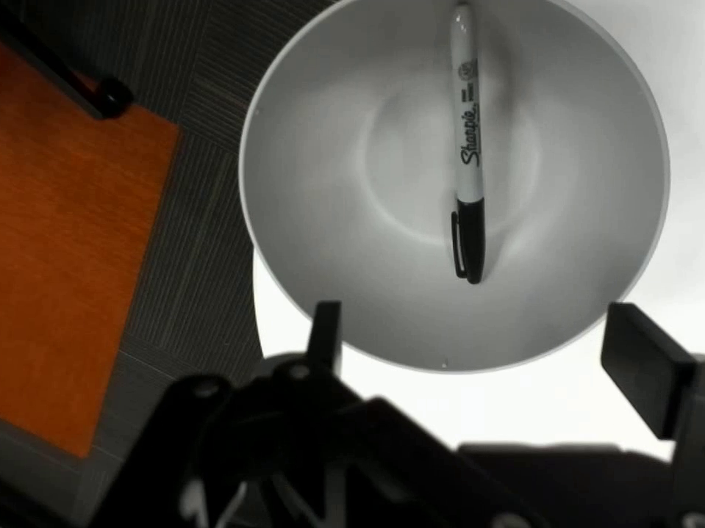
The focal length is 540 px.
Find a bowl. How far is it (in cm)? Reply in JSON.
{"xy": [307, 183], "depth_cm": 26.4}
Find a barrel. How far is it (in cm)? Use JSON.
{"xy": [464, 87], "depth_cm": 23.0}
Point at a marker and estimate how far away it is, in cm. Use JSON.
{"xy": [471, 172], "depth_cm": 24.9}
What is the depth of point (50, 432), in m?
1.70
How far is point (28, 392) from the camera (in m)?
1.63
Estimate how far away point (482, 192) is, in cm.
25.8
